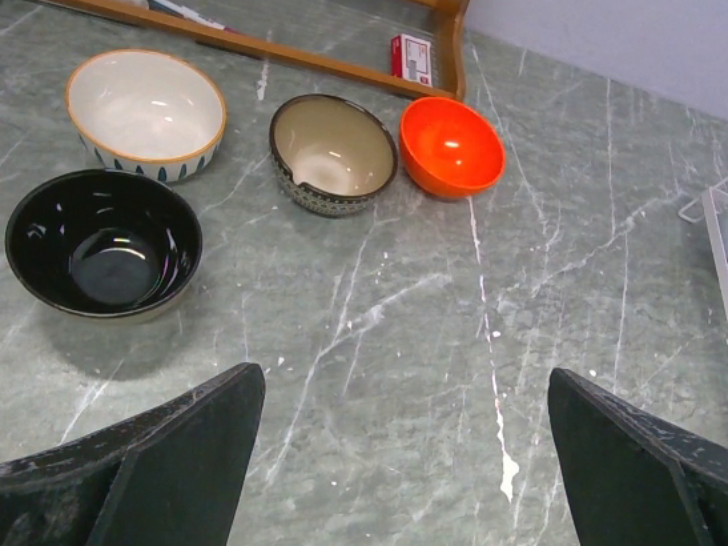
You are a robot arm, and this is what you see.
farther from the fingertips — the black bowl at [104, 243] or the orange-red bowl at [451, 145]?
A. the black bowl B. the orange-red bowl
B.
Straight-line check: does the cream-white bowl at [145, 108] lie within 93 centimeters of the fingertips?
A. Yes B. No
A.
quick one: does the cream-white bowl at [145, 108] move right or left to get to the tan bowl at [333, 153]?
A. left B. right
B.
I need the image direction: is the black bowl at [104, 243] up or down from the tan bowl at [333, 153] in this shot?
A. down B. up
A.
